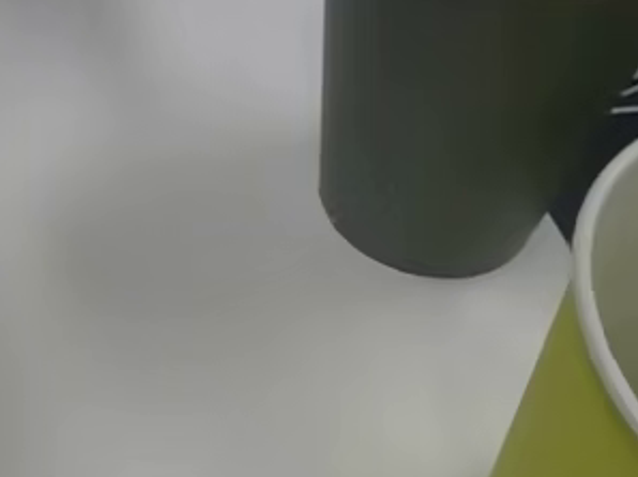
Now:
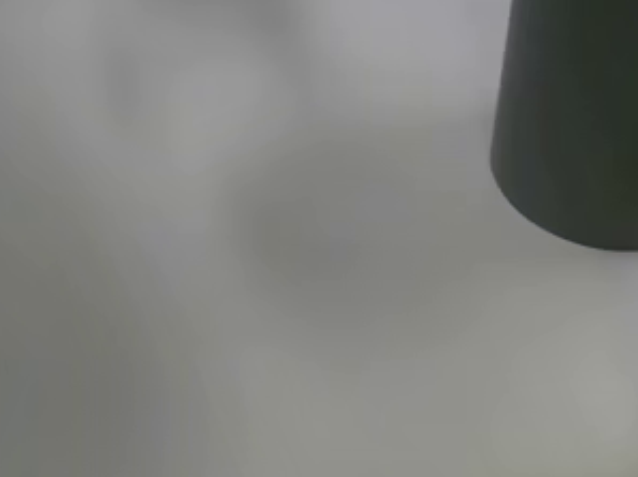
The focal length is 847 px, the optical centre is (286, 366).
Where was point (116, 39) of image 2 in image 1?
out of view
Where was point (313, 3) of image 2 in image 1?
[145, 17]
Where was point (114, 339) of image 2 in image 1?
out of view
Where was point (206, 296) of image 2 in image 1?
[20, 336]
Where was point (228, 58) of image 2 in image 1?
[53, 77]
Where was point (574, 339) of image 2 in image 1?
[393, 370]
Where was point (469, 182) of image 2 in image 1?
[296, 209]
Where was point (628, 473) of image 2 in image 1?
out of view
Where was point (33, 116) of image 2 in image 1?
out of view
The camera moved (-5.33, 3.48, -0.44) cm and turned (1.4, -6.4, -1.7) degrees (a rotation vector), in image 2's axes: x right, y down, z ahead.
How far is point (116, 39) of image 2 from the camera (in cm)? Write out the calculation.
In image 1: out of view, so can't triangulate
Estimated depth ≈ 68.3 cm
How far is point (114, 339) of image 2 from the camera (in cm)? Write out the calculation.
In image 1: out of view, so can't triangulate
Estimated depth ≈ 50.9 cm
